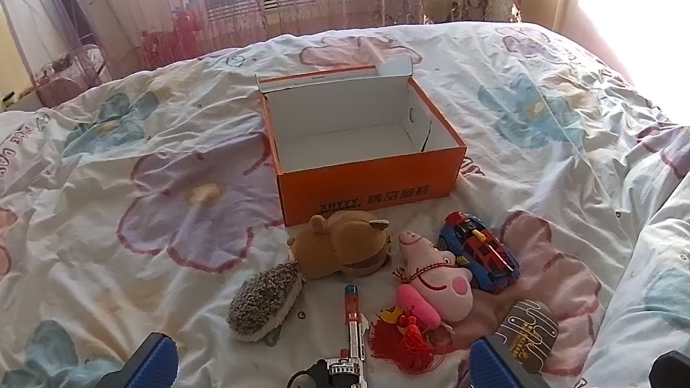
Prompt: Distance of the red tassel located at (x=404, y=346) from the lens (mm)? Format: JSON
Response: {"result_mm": 300}

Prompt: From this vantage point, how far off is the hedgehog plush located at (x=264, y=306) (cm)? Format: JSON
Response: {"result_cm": 31.3}

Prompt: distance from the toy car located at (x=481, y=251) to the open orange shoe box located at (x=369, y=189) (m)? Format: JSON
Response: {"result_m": 0.143}

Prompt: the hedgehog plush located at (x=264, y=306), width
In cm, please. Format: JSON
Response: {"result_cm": 5.2}

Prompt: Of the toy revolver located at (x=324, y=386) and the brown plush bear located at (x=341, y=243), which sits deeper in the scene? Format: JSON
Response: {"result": "brown plush bear"}

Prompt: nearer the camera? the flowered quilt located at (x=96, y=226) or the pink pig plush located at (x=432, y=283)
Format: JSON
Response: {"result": "pink pig plush"}

